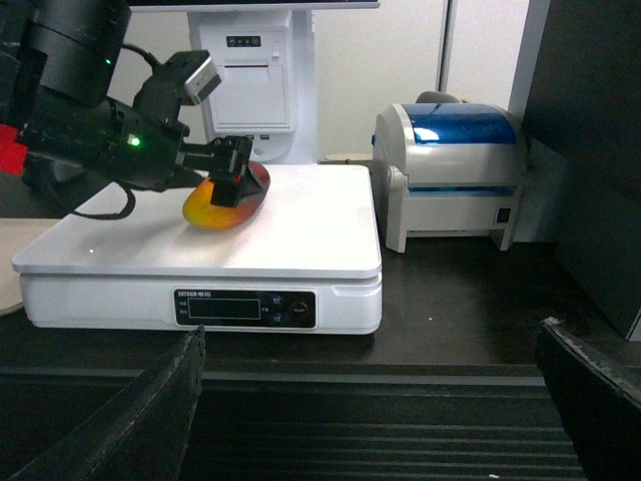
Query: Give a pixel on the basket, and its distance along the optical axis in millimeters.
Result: Not in frame
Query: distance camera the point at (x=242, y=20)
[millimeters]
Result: ~549 millimeters
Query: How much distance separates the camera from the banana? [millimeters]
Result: Banana not visible
